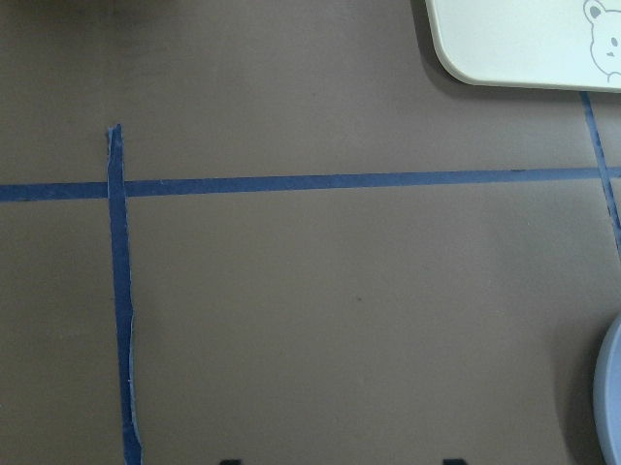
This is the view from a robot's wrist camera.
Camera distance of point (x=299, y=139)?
30.9 cm

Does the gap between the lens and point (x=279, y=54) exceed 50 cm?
Nope

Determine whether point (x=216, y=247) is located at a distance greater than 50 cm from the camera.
Nope

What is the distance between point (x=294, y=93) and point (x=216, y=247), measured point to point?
12.2 cm

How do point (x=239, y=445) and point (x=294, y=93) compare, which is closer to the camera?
Point (x=239, y=445)

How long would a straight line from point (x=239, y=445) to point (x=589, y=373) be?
27.5 cm

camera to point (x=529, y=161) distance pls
37.3 cm

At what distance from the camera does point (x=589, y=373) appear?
35.1 cm

